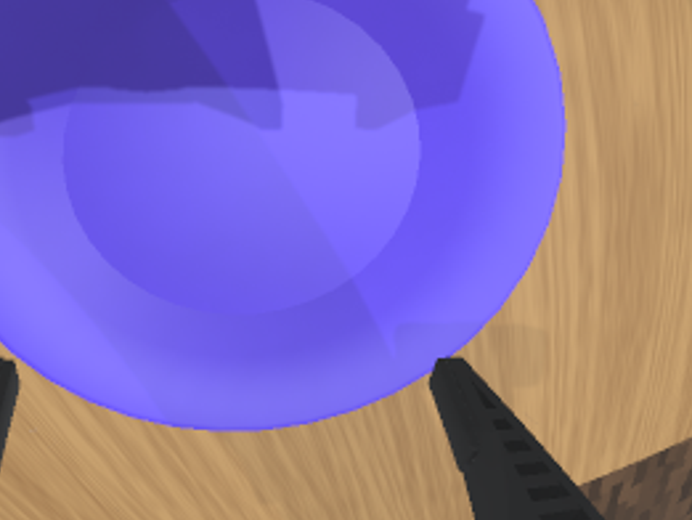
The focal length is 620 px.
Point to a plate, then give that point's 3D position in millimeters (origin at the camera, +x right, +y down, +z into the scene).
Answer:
(237, 131), at (-31, -38, 178)

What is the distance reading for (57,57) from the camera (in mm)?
149

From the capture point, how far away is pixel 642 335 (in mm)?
273

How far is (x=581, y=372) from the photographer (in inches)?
10.91

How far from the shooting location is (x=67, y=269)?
18.6 centimetres

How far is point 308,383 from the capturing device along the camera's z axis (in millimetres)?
223

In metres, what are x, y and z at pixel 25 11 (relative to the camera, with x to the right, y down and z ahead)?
(-0.079, -0.067, 0.135)

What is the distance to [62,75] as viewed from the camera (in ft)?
0.505

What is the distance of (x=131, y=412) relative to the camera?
8.17 inches

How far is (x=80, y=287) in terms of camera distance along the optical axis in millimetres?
190

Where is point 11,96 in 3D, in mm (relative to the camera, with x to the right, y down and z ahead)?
(-90, -48, 149)
